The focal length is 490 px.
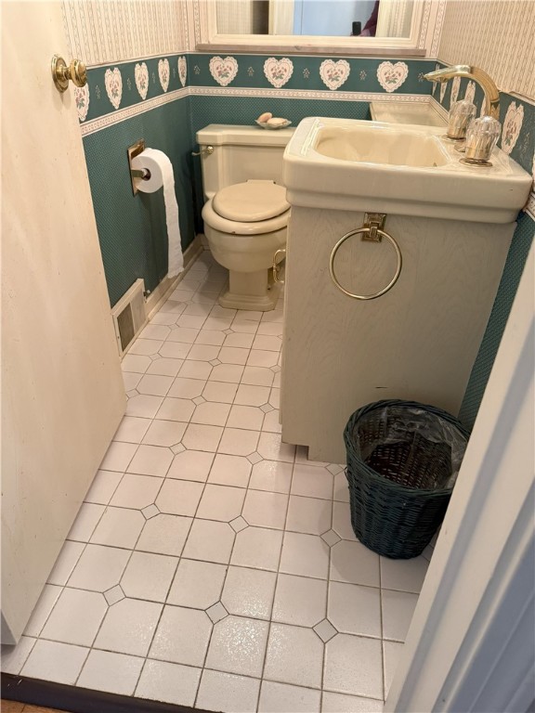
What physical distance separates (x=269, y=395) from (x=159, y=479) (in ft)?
1.64

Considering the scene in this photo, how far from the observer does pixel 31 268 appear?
3.16 feet

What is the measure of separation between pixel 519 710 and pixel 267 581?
65 centimetres

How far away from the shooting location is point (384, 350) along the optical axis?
123 centimetres

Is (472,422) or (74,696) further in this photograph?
(472,422)

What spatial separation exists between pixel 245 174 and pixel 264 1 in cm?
75

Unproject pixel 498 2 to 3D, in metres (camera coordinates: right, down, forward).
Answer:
(0.58, -0.90, 1.24)

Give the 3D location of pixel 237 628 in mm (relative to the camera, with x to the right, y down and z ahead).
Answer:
(-65, 583, 1051)

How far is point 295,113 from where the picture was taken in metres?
2.37

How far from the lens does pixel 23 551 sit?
38.9 inches

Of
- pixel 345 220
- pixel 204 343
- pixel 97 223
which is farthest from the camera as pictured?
pixel 204 343

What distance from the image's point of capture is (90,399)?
1.30m

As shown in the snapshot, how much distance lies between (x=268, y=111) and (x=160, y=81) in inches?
22.7

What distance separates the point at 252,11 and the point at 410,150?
55.8 inches

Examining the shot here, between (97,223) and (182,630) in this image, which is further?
(97,223)

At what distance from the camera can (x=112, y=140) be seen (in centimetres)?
165

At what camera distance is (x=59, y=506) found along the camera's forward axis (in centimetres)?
115

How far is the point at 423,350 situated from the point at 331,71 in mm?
1663

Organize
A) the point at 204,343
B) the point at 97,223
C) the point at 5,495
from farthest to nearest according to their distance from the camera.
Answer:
1. the point at 204,343
2. the point at 97,223
3. the point at 5,495

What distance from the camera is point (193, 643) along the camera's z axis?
3.35 ft

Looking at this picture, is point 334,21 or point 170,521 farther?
point 334,21

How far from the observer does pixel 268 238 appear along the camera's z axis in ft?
6.50

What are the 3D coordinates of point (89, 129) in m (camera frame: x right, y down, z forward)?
(-0.54, -0.69, 1.49)
